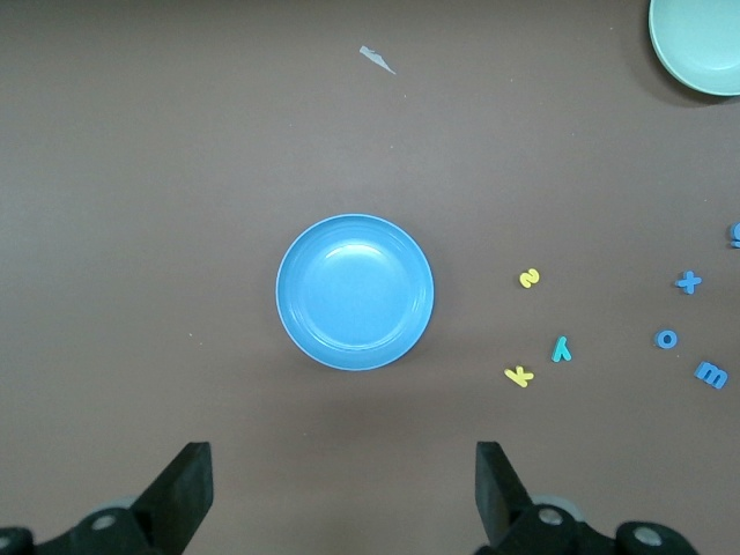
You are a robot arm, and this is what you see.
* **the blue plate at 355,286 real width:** 19.6 centimetres.
